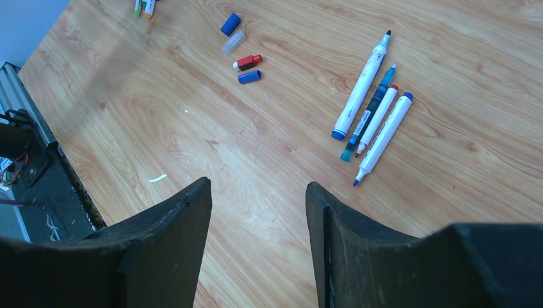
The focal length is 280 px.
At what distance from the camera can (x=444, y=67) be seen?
28.4 centimetres

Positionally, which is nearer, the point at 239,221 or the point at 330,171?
the point at 330,171

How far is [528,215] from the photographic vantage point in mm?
228

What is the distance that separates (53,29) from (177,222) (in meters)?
0.798

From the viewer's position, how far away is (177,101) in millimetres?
422

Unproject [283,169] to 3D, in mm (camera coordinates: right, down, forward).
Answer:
(18, 20, 325)

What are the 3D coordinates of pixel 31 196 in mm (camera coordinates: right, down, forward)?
(-438, 80, 501)

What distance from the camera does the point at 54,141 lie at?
20.75 inches

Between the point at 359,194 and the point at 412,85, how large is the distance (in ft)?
0.423

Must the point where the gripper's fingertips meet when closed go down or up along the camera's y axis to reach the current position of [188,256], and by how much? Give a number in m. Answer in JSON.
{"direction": "down", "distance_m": 0.022}

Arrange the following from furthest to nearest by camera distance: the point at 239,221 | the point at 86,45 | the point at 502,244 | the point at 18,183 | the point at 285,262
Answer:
the point at 86,45, the point at 18,183, the point at 239,221, the point at 285,262, the point at 502,244

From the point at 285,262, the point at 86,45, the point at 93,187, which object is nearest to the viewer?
the point at 285,262

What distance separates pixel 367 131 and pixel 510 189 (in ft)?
0.429

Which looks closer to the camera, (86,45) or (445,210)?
(445,210)

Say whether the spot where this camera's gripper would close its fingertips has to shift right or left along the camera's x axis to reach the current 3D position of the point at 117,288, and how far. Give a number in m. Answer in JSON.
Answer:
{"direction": "left", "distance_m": 0.027}

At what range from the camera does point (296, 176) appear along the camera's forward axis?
31.7 cm

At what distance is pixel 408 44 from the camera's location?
1.000 ft

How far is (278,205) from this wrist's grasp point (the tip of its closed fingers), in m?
0.173

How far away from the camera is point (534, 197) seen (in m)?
0.229

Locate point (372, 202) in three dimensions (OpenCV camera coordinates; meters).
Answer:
(0.106, 0.051, 0.278)

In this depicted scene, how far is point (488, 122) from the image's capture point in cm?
25.6

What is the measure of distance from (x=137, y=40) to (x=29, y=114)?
30.6cm

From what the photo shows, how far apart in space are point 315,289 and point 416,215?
12.4 centimetres

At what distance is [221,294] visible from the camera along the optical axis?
31.5 centimetres

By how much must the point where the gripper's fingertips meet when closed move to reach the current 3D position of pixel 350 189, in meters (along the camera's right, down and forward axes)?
(0.092, 0.021, 0.140)

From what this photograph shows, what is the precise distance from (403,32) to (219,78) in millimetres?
244
